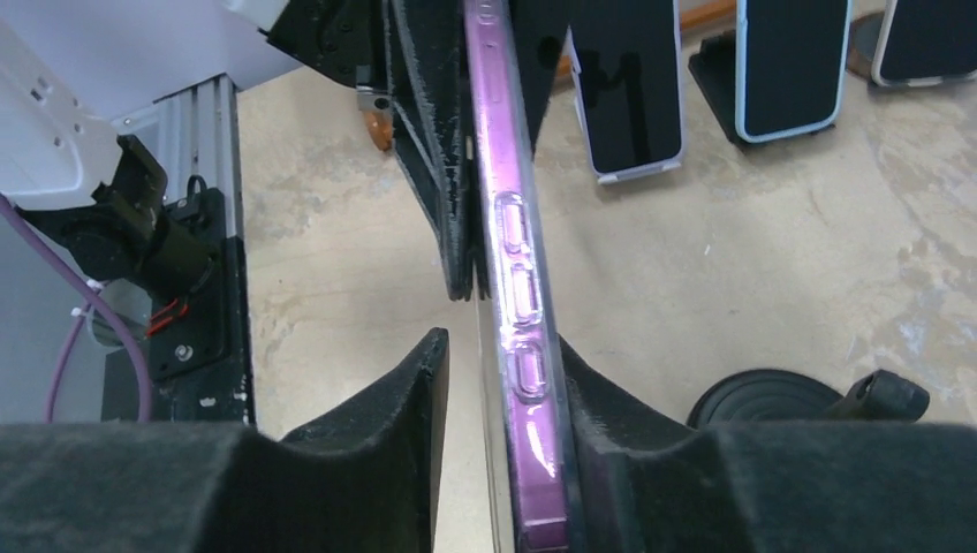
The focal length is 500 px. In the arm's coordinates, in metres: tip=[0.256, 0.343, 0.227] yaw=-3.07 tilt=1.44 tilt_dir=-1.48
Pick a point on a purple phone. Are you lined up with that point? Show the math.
Purple phone: at (523, 388)
Where the gripper would land if lowered straight down: (563, 470)
Error right in the picture ≈ 0.017 m (measured in the arm's xy plane; from this camera angle, the point appears left of the landing spot)
Error up in the picture ≈ -0.035 m (measured in the arm's xy plane; from this camera angle, the point appears above the landing spot)
Picture right, in the arm's axes = (cos(yaw), sin(yaw)) = (cos(-3.07), sin(-3.07)) = (-0.997, -0.072)
Picture up, in the arm's axes = (-sin(yaw), cos(yaw)) = (0.072, -0.997)
Move = error right × picture right + error up × picture up = 0.017 × (-0.997, -0.072) + (-0.035) × (0.072, -0.997) = (-0.019, 0.034) m
New position = tip + move = (0.256, 0.343) + (-0.019, 0.034) = (0.237, 0.377) m
Length of the move = √((-0.019)² + 0.034²) = 0.039 m
Lined up (within 0.02 m)? 0.039 ≥ 0.02, so no
